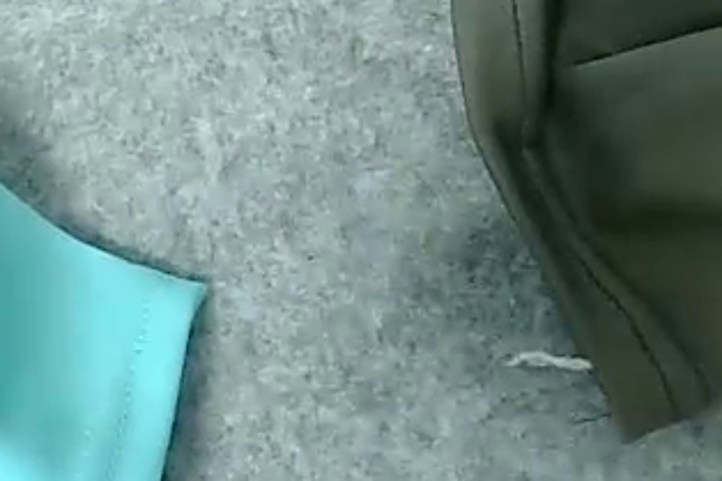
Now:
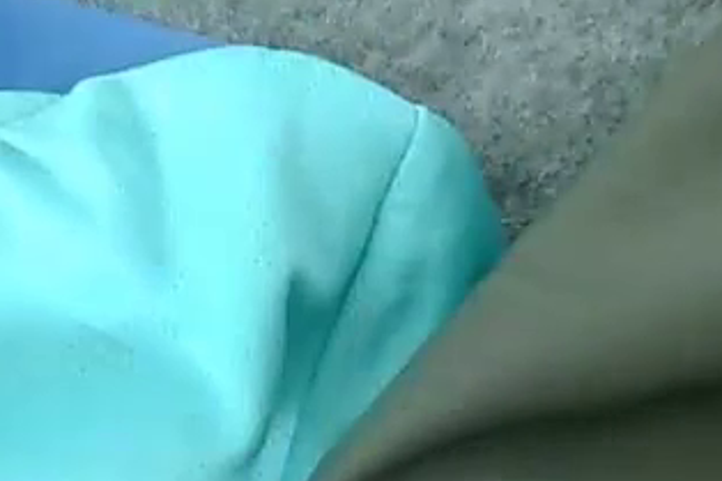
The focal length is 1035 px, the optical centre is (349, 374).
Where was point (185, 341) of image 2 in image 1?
out of view
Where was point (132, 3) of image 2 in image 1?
out of view
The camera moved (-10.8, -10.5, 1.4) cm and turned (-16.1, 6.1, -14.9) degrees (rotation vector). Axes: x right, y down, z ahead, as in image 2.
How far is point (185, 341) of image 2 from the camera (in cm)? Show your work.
Same point in image 1: out of view, so can't triangulate
Depth ≈ 13.4 cm
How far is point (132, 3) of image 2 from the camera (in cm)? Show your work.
Same point in image 1: out of view, so can't triangulate
Depth ≈ 19.1 cm
